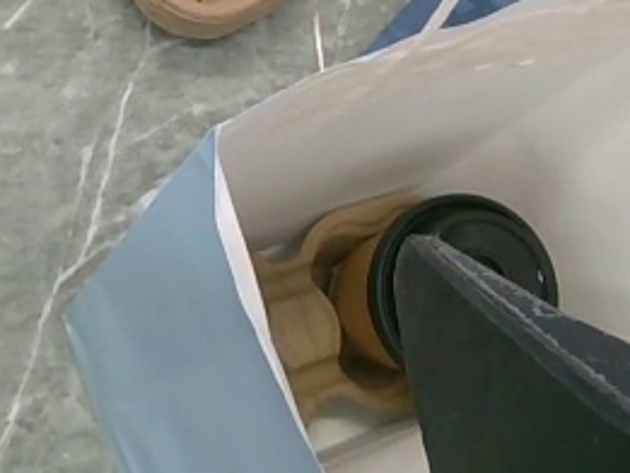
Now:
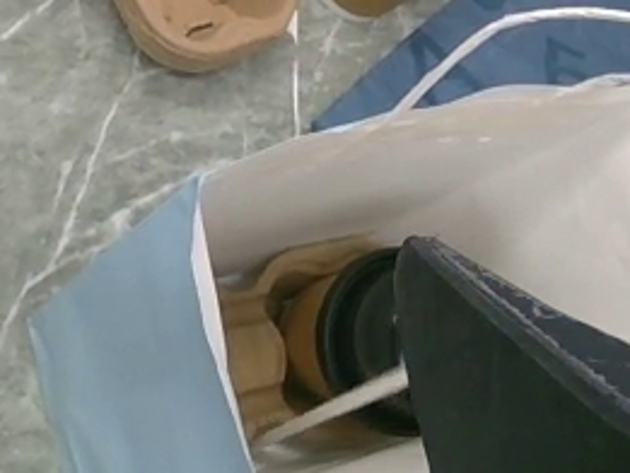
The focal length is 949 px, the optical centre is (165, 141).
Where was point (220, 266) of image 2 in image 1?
[258, 236]
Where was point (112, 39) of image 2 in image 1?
[120, 16]
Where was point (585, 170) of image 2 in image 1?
out of view
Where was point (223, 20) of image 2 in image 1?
out of view
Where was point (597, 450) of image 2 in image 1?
on the gripper
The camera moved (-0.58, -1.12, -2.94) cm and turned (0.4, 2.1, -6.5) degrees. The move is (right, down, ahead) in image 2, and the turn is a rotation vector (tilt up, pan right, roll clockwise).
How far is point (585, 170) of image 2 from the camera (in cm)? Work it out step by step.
In image 1: out of view, so can't triangulate
Depth ≈ 39.9 cm
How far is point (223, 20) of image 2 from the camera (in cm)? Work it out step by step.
In image 1: out of view, so can't triangulate
Depth ≈ 59.4 cm
